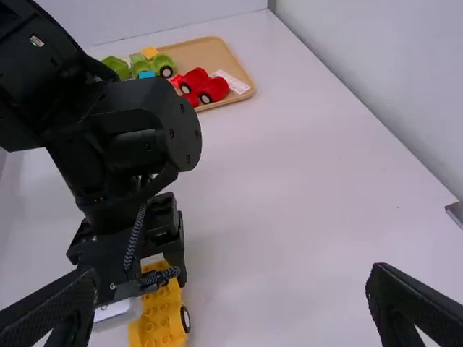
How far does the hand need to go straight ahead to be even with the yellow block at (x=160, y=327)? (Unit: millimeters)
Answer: 125 mm
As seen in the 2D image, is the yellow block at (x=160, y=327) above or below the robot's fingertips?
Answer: Below
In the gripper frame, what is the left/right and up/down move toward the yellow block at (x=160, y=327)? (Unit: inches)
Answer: Left: 3.0 in, down: 7.7 in
